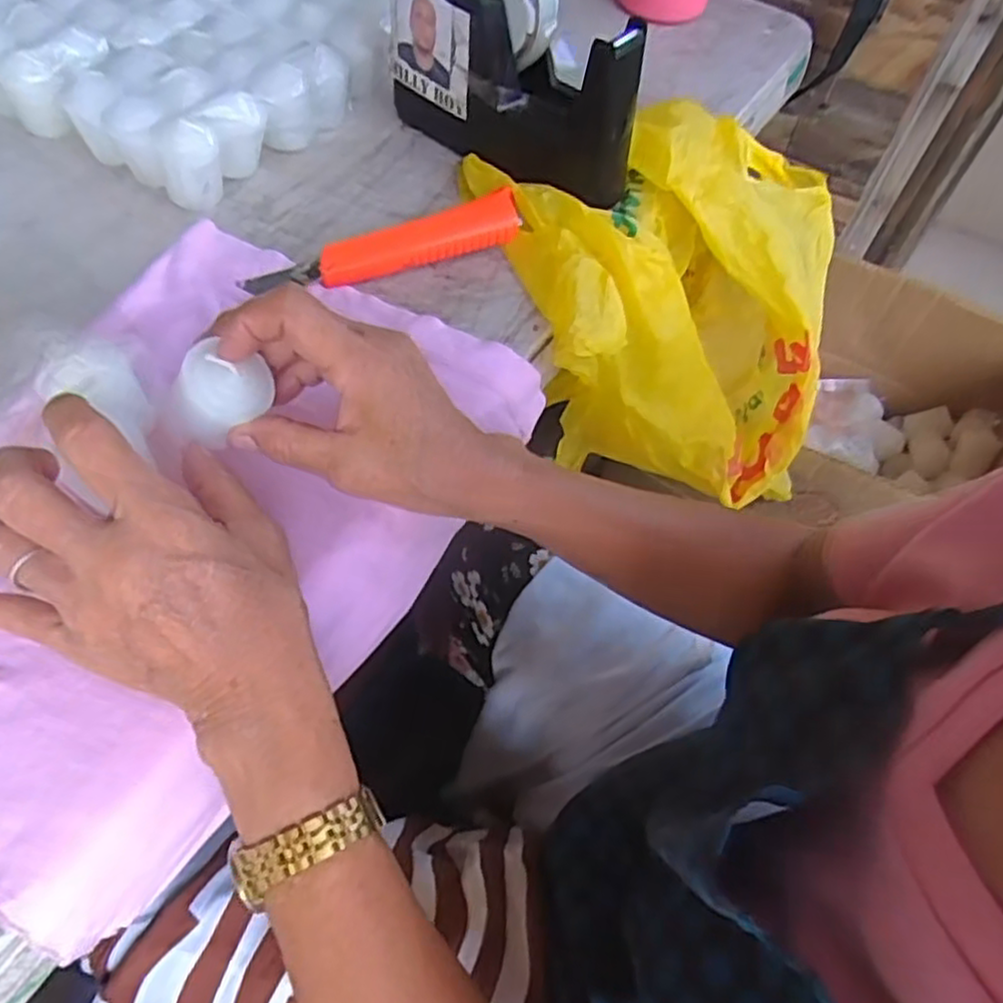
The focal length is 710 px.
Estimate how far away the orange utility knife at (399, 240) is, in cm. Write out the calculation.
Edges: (247, 293), (516, 205)
True span parallel to the image plane ≈ 16.6 cm
Span in the image = √((516 − 247)² + (293 − 205)²) = 283 px
Distance from the camera = focal length × true span ÷ span in the image = 710 × 16.6 ÷ 283 = 41.6 cm
